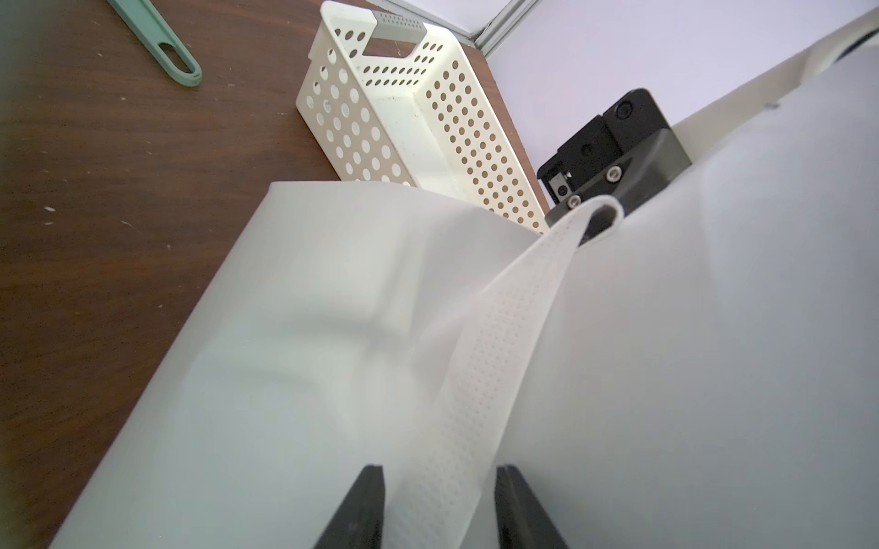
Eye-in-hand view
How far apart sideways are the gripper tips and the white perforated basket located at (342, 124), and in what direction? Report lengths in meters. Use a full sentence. With respect to the gripper tips, the lateral displacement of the white perforated basket located at (342, 124) is 0.083 m left.
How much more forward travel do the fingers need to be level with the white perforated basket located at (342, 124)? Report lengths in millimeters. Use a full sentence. Looking down the gripper's axis, the fingertips are behind the white perforated basket located at (342, 124) by 235 mm.
